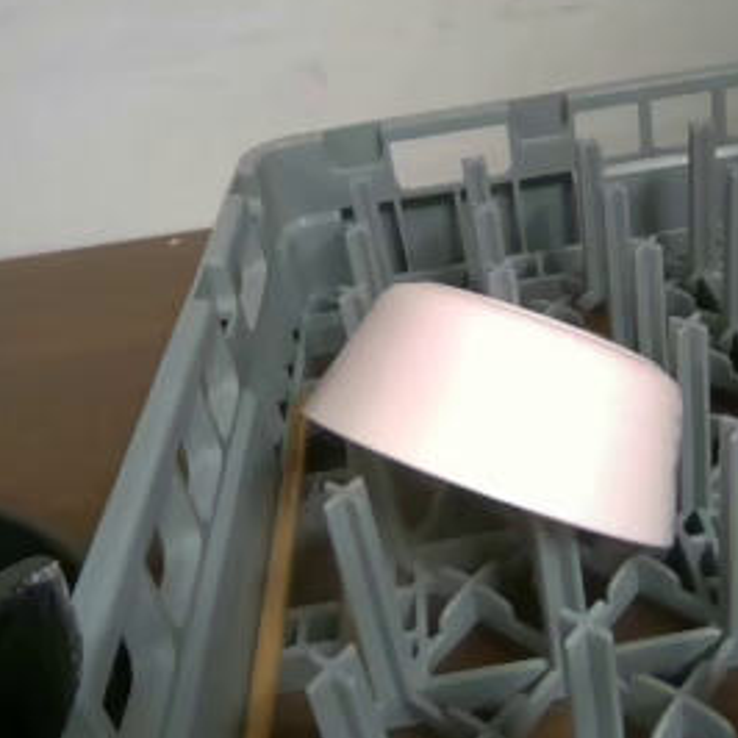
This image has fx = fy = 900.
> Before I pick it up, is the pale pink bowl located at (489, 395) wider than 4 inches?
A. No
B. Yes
A
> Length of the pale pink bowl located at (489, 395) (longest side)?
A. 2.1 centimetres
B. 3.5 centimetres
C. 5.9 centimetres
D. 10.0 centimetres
D
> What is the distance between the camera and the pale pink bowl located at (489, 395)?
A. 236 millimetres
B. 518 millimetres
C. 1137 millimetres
A
